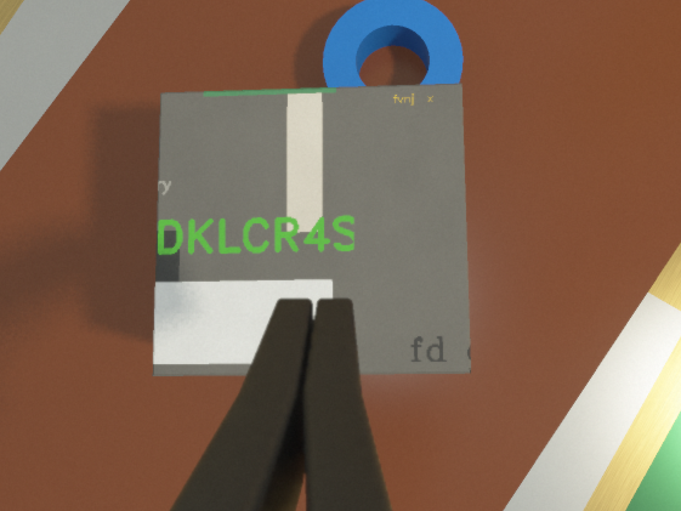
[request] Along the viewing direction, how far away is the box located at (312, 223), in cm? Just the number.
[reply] 18.9
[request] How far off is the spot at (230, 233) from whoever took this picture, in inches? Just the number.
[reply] 7.5
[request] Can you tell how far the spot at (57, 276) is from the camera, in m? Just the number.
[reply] 0.267
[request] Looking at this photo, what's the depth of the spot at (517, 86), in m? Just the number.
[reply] 0.253
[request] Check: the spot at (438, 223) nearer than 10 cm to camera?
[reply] nope
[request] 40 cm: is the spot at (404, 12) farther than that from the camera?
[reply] nope
